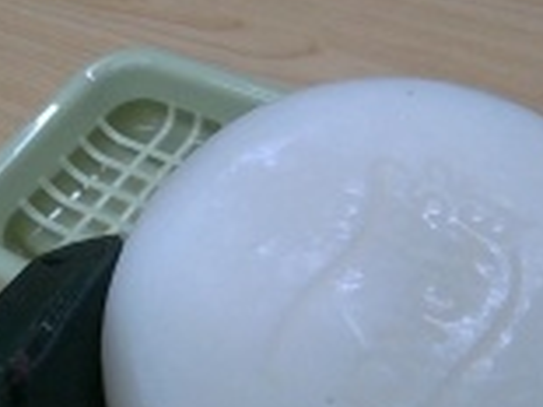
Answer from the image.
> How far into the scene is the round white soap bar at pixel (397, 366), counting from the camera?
roughly 0.073 meters
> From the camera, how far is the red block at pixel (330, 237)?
not in the image
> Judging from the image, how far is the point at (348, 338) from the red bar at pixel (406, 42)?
red bar not visible
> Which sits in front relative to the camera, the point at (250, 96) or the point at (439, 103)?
the point at (439, 103)
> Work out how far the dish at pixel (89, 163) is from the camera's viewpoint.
roughly 0.232 meters
